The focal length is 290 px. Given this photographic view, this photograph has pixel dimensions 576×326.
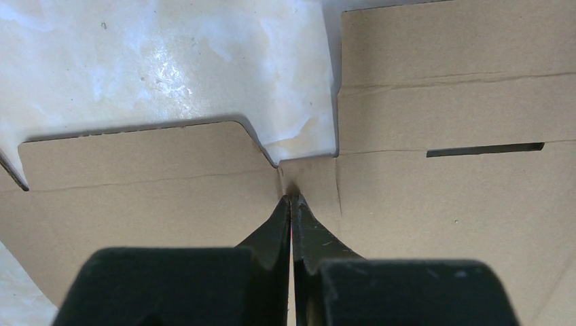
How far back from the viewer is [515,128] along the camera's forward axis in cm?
12.8

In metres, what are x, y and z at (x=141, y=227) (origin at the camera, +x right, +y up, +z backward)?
(-0.086, -0.036, -0.166)

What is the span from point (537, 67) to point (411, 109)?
49mm

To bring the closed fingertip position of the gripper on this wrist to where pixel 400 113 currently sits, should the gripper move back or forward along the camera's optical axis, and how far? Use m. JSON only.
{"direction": "back", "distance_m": 0.023}

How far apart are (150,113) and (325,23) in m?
0.09

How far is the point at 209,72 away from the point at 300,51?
0.126ft

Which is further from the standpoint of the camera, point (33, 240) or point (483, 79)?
point (33, 240)

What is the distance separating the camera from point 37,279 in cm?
19.2

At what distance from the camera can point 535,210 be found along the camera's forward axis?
150 mm

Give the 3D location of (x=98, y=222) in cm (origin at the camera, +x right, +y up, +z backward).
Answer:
(-11.0, -3.4, -16.5)

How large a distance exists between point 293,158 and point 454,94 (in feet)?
0.25

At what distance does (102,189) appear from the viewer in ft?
0.50

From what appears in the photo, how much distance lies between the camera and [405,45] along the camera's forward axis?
0.369 feet

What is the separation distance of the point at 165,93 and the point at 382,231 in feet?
0.43

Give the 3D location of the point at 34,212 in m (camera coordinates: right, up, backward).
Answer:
(-0.144, -0.027, -0.162)

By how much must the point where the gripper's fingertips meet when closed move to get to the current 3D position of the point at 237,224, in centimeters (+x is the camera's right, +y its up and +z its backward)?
(-3.1, -1.5, -1.3)

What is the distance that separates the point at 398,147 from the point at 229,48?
0.09m

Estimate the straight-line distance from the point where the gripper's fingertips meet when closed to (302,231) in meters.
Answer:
0.05

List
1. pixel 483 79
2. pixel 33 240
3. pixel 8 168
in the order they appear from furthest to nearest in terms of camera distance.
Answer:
pixel 33 240 > pixel 8 168 > pixel 483 79

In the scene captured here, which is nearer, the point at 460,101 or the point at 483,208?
the point at 460,101

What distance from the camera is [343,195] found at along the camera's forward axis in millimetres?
151

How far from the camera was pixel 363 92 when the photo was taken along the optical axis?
0.12 m

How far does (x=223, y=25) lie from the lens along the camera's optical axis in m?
0.11

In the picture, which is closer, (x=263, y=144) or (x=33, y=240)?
(x=263, y=144)

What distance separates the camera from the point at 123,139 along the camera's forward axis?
0.451 ft

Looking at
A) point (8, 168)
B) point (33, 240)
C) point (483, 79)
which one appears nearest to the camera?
point (483, 79)

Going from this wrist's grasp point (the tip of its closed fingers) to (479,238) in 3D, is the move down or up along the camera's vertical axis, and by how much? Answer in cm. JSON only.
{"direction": "down", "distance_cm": 2.3}
